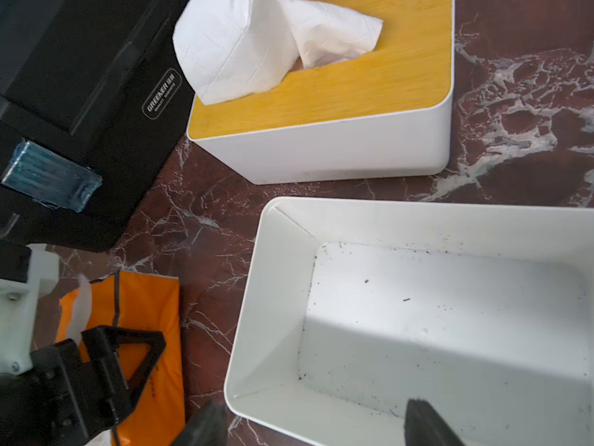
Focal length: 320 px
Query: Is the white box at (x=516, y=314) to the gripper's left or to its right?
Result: right
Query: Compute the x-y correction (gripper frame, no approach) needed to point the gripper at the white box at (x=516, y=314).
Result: 5.7 in to the right, 2.5 in down
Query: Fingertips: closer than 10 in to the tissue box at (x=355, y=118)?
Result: yep
